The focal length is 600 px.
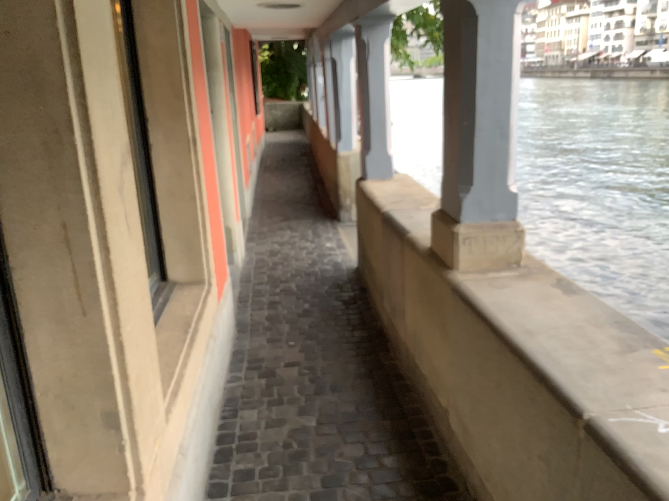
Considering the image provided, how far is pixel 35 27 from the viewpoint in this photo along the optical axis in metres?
1.17

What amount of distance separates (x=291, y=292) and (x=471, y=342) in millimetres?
2503

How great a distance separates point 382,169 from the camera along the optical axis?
449 cm

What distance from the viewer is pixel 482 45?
2.20 m

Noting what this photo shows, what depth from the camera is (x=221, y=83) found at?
453 cm

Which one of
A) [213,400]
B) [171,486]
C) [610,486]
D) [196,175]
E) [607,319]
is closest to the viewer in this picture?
[610,486]

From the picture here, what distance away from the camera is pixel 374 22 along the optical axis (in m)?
4.20

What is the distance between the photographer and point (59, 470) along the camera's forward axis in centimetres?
146

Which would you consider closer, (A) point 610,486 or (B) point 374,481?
(A) point 610,486

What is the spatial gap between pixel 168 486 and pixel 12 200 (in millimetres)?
886

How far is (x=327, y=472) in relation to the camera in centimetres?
231

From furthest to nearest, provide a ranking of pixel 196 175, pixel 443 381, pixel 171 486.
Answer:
1. pixel 196 175
2. pixel 443 381
3. pixel 171 486

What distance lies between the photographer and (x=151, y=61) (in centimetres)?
263

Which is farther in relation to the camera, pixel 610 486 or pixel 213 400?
pixel 213 400

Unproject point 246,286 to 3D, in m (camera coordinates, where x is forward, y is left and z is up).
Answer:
(4.56, 0.67, -0.28)

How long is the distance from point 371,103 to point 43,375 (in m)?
3.45

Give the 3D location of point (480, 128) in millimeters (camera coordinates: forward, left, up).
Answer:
(2270, -550, 463)

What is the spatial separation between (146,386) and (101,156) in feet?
1.95

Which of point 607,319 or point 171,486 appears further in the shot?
point 607,319

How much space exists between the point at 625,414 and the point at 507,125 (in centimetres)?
128

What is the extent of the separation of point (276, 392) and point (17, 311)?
1.76 m

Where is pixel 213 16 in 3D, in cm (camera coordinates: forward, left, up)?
(424, 86, 166)

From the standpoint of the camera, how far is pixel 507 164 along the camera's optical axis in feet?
7.69
